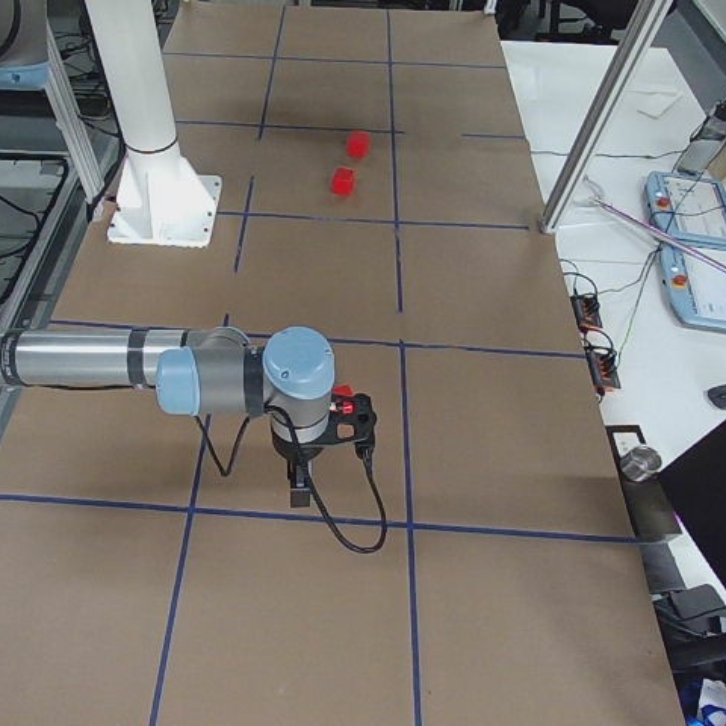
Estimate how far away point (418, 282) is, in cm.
135.1
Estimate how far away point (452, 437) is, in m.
1.111
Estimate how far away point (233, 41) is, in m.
2.018
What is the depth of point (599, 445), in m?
1.102
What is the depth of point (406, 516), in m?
1.016
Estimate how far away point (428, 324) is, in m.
1.271
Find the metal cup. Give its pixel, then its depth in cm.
(639, 463), 108.6 cm
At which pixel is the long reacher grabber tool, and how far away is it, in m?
(631, 218), 1.620 m
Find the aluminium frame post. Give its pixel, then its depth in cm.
(642, 26), 102.3 cm
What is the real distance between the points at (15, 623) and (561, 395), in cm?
110.2
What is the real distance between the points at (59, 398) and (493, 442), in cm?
88.5
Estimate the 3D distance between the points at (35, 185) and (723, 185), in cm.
274.4
